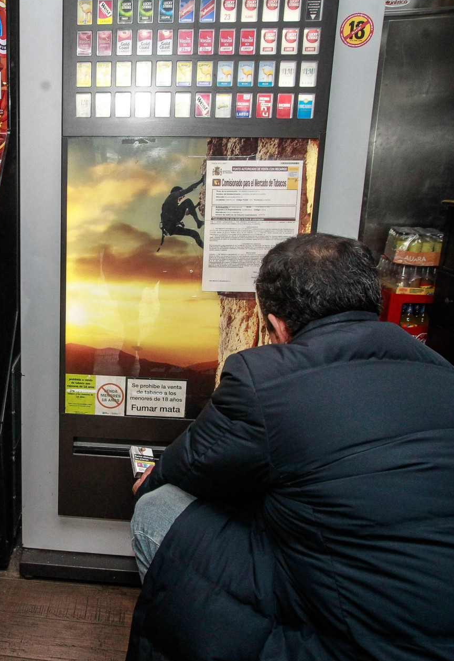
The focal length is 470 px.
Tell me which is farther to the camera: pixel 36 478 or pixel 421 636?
pixel 36 478

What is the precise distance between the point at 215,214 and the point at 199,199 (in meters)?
0.06

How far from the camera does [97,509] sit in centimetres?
156

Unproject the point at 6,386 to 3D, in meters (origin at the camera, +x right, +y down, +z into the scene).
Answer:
(-0.72, 0.18, 1.54)

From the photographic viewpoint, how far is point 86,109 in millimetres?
1316

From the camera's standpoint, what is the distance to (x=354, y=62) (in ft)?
4.24

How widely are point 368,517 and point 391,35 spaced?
2.96 meters

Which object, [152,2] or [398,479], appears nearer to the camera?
[398,479]

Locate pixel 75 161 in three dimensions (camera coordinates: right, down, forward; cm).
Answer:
(-43, -48, 135)

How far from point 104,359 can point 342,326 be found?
0.84 metres

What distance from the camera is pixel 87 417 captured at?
1.50m

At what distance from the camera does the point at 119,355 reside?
146 cm

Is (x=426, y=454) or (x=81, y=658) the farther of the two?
(x=81, y=658)

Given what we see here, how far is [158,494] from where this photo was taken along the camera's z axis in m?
1.12

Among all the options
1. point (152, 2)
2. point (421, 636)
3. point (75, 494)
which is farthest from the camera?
point (75, 494)

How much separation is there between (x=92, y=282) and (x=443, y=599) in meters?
1.15

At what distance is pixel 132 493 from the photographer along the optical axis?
1.54 metres

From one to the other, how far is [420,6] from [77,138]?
97.0 inches

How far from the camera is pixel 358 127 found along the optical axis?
133 cm

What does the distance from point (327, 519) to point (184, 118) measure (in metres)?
1.08

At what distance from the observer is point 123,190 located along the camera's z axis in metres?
1.35

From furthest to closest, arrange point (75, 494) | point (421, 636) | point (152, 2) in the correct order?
point (75, 494), point (152, 2), point (421, 636)

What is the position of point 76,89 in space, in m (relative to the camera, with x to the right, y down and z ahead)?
(-0.42, -0.67, 1.31)
